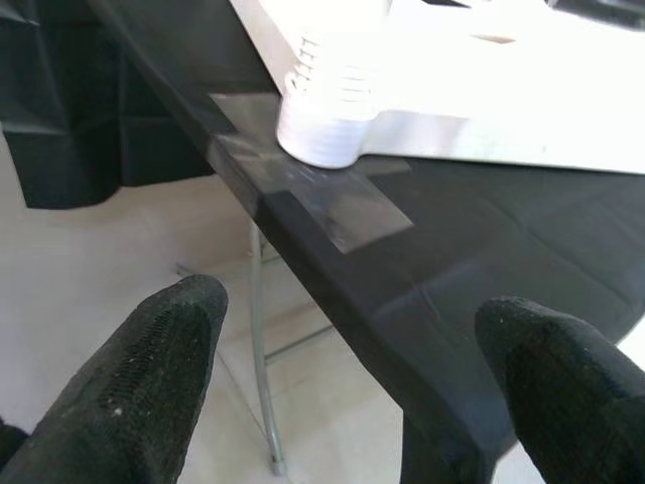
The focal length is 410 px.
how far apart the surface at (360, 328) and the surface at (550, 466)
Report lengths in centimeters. 11.2 cm
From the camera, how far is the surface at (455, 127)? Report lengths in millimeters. 281 mm
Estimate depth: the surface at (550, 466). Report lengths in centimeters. 7.3 cm
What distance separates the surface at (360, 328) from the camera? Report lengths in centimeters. 18.3 cm
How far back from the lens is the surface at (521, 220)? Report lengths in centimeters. 27.2 cm
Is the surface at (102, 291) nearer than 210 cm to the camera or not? yes
